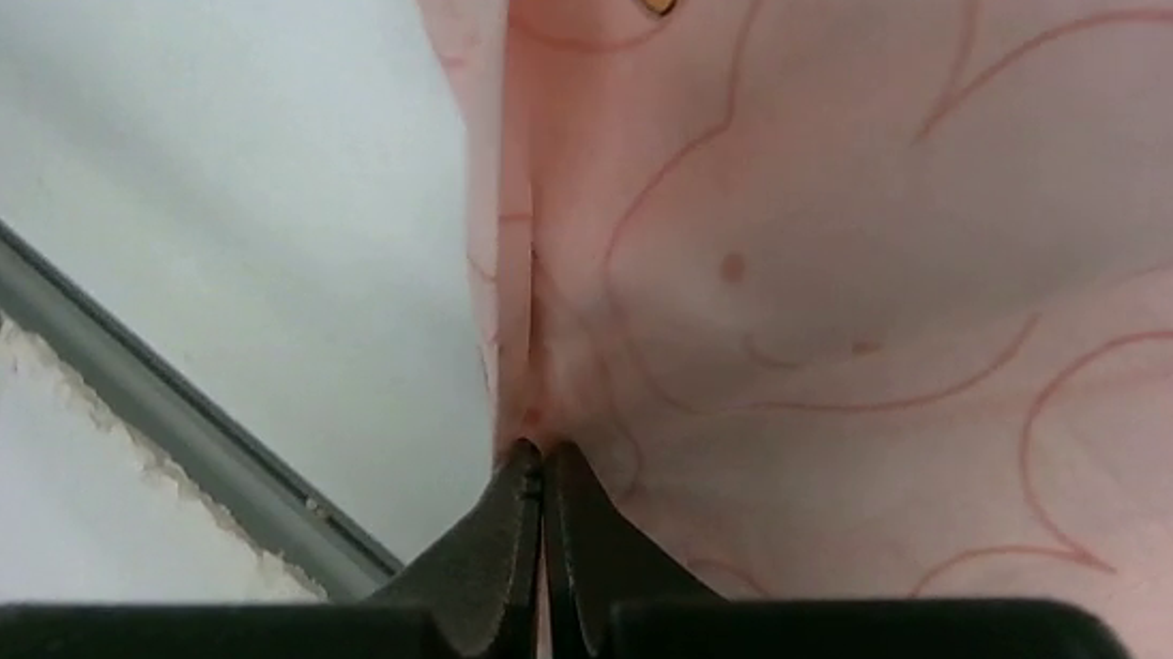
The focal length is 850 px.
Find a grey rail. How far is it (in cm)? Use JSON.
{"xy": [95, 375], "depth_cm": 19.8}
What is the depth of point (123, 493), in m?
0.197
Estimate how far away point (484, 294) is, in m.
0.146
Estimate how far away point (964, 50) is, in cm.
10.9
